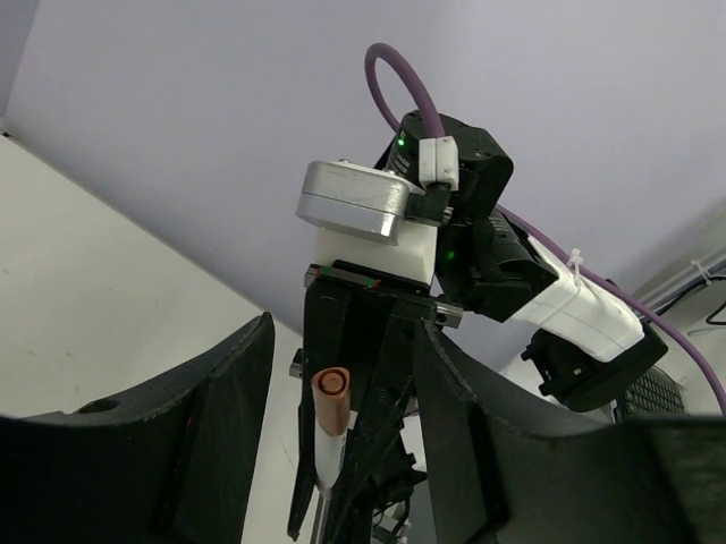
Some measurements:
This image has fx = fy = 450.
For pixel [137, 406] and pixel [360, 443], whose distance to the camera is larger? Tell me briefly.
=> Pixel [360, 443], by depth.
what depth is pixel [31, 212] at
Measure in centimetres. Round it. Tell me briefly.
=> About 62 cm.
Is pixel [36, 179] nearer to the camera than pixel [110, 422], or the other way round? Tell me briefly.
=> Pixel [110, 422] is nearer.
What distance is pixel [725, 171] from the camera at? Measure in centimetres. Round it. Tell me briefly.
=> Pixel [725, 171] sits about 68 cm away.
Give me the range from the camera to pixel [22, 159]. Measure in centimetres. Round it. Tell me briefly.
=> Its depth is about 67 cm.
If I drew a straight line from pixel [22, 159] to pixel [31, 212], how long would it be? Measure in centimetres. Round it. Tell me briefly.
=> It's about 12 cm.
